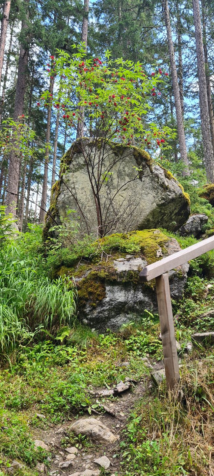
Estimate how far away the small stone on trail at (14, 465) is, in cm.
206.1
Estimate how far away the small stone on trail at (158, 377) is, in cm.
266.2
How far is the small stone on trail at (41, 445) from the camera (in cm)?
239.3
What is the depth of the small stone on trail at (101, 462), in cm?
221.7
